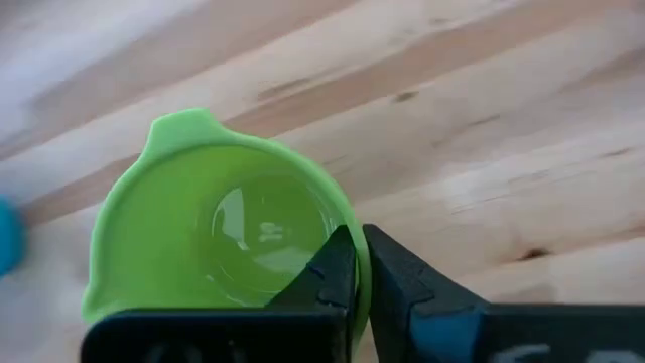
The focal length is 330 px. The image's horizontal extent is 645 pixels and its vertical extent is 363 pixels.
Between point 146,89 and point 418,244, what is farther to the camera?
point 146,89

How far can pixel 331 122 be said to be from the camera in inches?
6.24

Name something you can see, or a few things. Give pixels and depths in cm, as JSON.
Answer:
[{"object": "green cup", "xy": [218, 227], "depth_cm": 14.0}]

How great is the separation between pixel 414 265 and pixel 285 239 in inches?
3.06

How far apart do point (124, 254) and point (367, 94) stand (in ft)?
0.39

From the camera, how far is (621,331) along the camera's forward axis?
3.5cm

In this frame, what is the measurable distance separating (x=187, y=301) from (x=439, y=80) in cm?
14.0

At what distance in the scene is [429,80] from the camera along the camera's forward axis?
0.486 ft

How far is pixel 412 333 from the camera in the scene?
0.192 ft

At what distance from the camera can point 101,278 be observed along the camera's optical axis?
0.343ft

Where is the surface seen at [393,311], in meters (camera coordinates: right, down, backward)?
(0.014, 0.027, -0.069)

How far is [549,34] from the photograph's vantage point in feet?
0.45

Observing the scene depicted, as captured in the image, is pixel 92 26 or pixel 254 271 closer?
pixel 254 271

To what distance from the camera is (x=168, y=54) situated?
173 mm

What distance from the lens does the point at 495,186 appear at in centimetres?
14.5

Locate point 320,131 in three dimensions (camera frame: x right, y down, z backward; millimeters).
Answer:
(-4, -25, -160)

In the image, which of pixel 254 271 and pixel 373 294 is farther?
pixel 254 271
